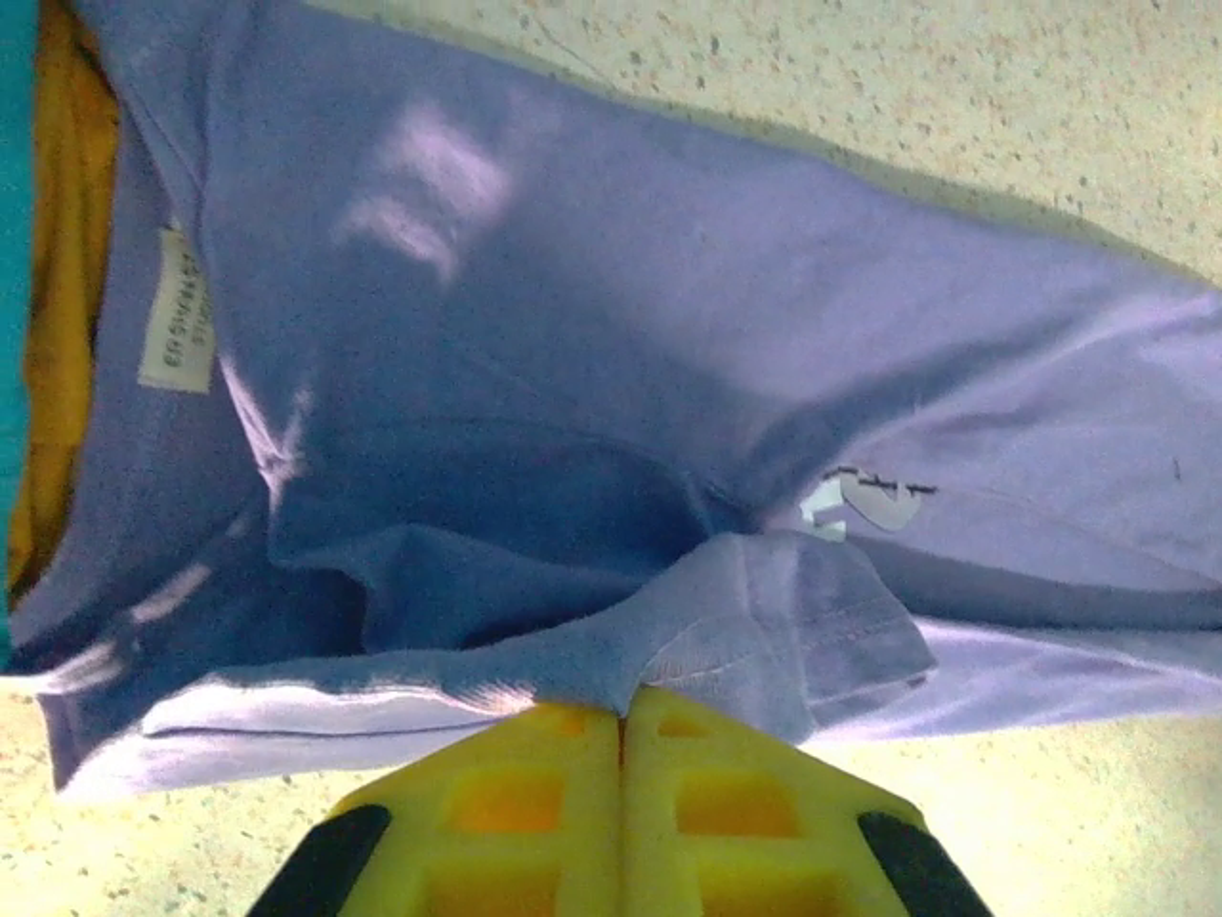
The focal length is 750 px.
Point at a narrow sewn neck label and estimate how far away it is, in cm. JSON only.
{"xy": [180, 339], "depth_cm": 18.9}
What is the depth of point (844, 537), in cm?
28.8
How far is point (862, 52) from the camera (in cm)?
24.3
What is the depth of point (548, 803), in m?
0.071
